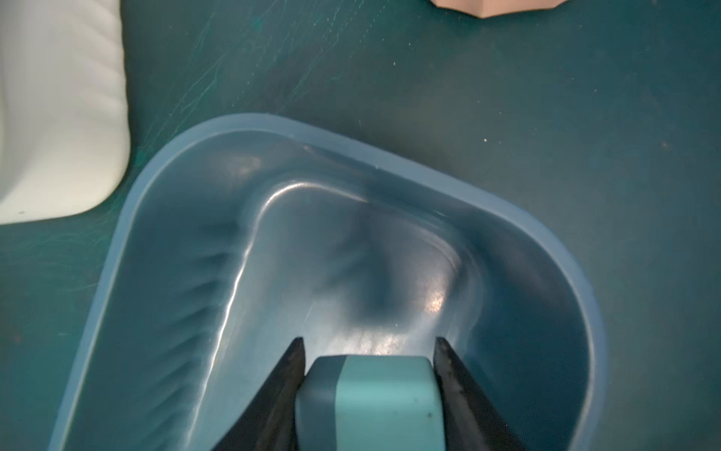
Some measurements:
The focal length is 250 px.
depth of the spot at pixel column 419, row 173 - 7.7cm.
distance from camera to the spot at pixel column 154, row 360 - 12.3cm.
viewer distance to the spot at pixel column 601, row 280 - 14.1cm.
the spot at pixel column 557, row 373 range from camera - 8.7cm.
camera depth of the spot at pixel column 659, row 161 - 13.9cm.
